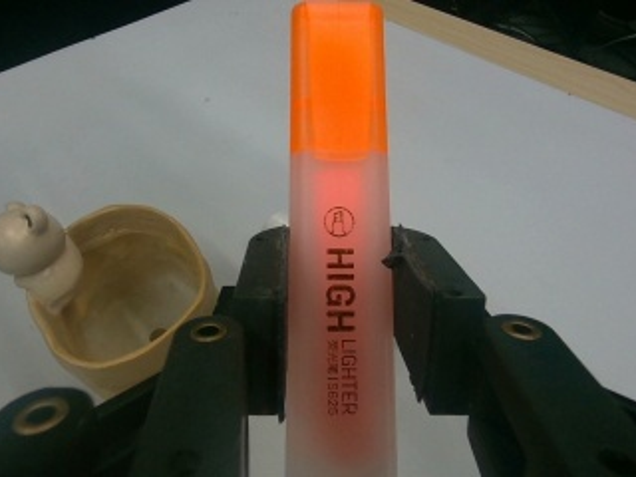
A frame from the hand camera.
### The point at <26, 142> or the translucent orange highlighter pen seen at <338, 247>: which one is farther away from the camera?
the point at <26, 142>

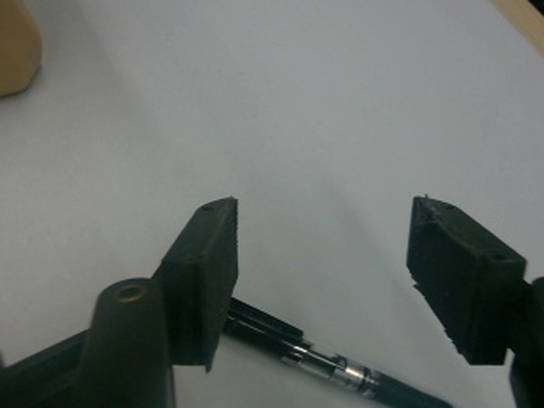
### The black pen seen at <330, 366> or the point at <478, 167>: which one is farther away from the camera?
the point at <478, 167>

